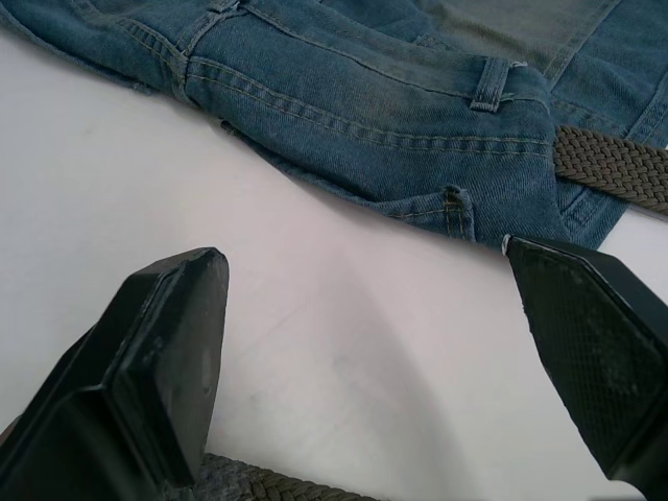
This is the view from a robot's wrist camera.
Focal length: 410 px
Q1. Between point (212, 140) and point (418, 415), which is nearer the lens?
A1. point (418, 415)

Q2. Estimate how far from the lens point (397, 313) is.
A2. 16.3 cm

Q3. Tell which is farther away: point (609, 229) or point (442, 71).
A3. point (442, 71)

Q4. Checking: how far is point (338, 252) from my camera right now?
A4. 18.0 cm

